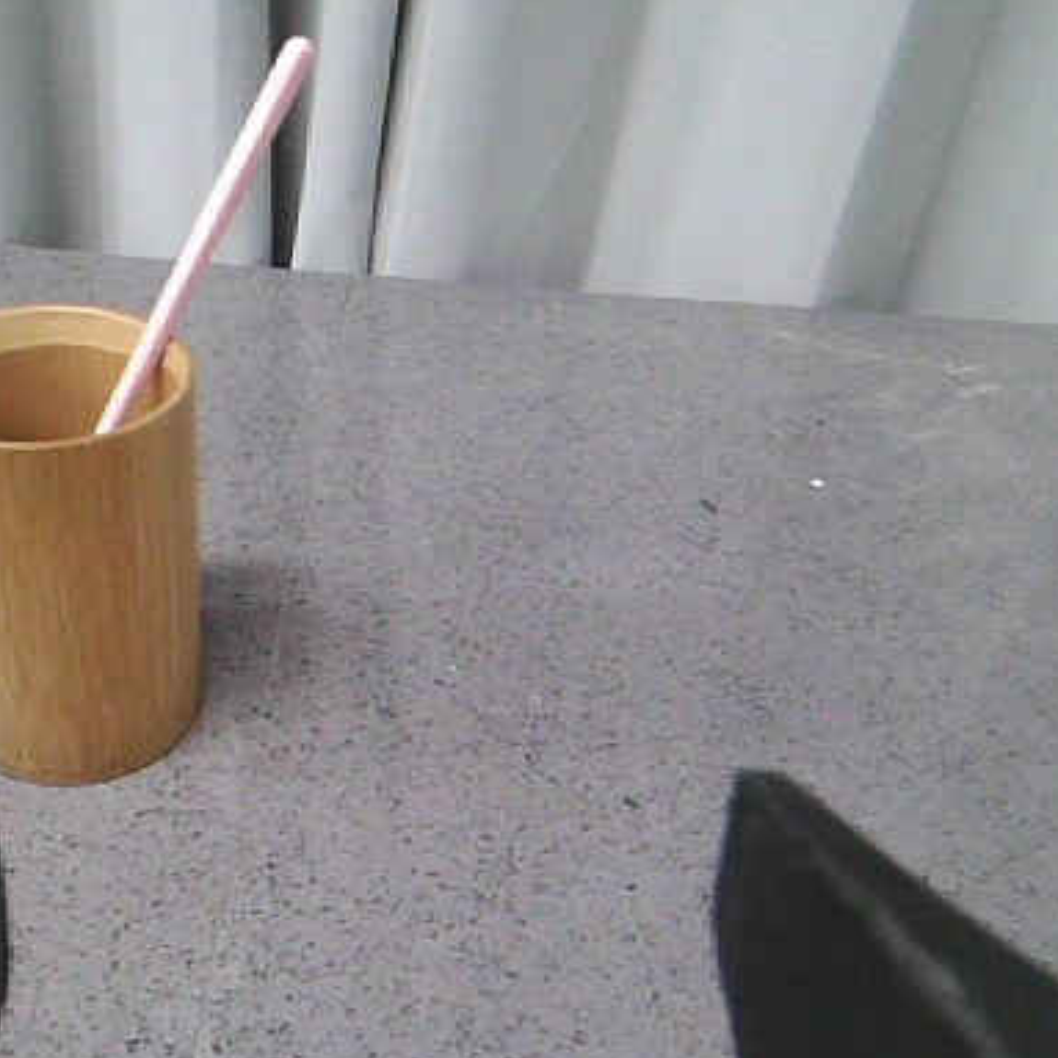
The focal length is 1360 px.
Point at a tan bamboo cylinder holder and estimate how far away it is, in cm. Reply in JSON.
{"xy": [56, 531], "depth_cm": 36.4}
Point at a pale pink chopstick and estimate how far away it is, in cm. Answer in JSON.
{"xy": [291, 67], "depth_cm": 37.7}
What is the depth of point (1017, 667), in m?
0.495
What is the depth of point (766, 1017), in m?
0.104
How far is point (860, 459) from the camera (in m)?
0.602
